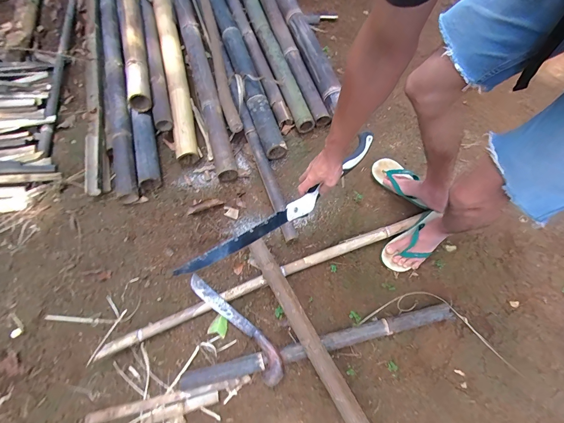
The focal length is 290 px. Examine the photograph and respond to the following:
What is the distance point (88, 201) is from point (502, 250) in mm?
1468

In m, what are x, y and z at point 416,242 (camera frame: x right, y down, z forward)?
(0.442, 0.101, 0.968)

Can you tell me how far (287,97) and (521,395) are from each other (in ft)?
3.929

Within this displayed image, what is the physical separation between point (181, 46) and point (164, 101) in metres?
0.363

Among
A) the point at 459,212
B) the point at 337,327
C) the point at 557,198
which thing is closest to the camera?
the point at 557,198

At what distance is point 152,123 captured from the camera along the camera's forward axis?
1139 millimetres

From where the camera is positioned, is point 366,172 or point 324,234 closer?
point 324,234

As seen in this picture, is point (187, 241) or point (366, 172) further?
point (366, 172)

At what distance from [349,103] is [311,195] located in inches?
10.35

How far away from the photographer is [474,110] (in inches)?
49.64

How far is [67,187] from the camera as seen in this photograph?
1.092m

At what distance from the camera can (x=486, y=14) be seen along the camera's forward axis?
0.528m

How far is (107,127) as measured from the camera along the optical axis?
109.3 cm

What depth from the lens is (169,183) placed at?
1084 millimetres

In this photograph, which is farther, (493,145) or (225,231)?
(225,231)

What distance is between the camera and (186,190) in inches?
42.42

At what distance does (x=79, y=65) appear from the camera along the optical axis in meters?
1.339

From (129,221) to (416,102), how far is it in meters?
0.944

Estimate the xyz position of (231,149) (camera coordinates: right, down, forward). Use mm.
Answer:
(-197, -242, 1147)

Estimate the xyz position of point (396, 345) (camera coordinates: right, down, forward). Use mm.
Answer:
(345, 406, 891)

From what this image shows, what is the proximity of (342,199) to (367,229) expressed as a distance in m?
0.139

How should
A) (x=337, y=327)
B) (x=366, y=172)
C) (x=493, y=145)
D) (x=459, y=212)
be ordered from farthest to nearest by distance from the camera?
(x=366, y=172)
(x=337, y=327)
(x=459, y=212)
(x=493, y=145)

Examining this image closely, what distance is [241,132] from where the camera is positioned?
115.3 centimetres
